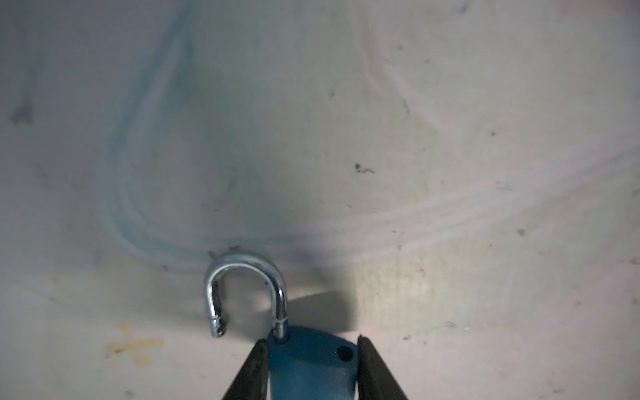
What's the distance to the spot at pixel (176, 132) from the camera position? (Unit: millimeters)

70 millimeters

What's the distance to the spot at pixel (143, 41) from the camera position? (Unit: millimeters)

62 millimeters

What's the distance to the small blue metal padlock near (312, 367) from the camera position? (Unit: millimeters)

81 millimeters

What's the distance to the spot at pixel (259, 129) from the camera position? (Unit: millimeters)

72 millimeters

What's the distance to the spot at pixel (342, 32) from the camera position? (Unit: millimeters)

65 millimeters

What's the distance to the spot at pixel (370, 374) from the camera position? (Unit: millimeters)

71 millimeters

